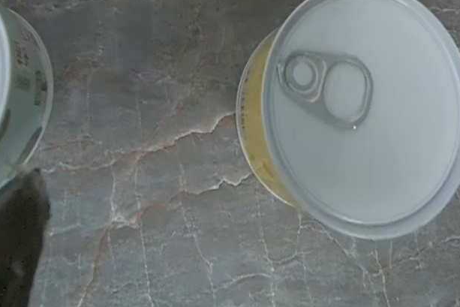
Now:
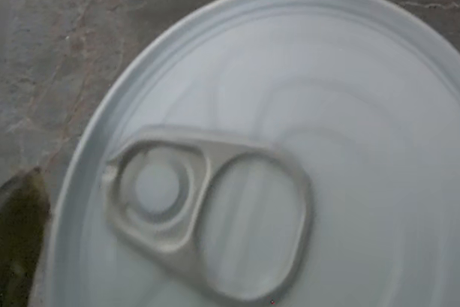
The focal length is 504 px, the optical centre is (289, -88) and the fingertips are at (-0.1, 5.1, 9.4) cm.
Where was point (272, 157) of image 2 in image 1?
[352, 62]
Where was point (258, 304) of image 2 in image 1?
[350, 125]
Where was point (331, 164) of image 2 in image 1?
[379, 65]
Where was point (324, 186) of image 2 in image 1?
[376, 75]
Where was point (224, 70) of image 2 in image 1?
[329, 22]
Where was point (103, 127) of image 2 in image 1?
[277, 45]
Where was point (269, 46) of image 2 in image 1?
[349, 11]
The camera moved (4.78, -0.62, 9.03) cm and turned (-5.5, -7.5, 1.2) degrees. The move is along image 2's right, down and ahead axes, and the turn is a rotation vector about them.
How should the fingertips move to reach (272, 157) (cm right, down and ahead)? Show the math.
In image 1: (352, 62)
Lens distortion: small
Corrected for the turn = (352, 62) rotated by (5.5, 7.5, -1.2) degrees = (421, 12)
Disparity in x = 421 − 272 = 149 px
Pixels from centre = 421 − 289 = 132 px
Depth = (focal length × move right − pixels from centre × move ahead) / disparity = (504 × 4.78 − 132 × 9.03) / 149 = (2409.12 − 1191.96) / 149 = 1217.16 / 149 = 8.2 cm
Right of the camera ≈ -0.3 cm
Down from the camera ≈ 3.7 cm
Offset = (right, down, depth) − fingertips = (-0.3, 3.7, 8.2) − (-0.1, 5.1, 9.4) = (-0.2, -1.4, -1.2) cm
Would closing now pinch that exact spot? maybe
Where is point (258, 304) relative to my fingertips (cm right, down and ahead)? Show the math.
In image 1: (350, 125)
Lens distortion: small
Corrected for the turn = (350, 125) rotated by (5.5, 7.5, -1.2) degrees = (419, 73)
Disparity in y = 73 − 304 = -231 px
Pixels from centre = 73 − (-88) = 161 px
Depth = (focal length × move down − pixels from centre × move ahead) / disparity = (504 × (-0.62) − 161 × 9.03) / (-231) = (-312.48 − 1453.83) / (-231) = -1766.31 / (-231) = 7.6 cm
Right of the camera ≈ -0.5 cm
Down from the camera ≈ 5.6 cm
Offset = (right, down, depth) − fingertips = (-0.5, 5.6, 7.6) − (-0.1, 5.1, 9.4) = (-0.4, 0.5, -1.8) cm
Would closing now pinch that exact spot? yes
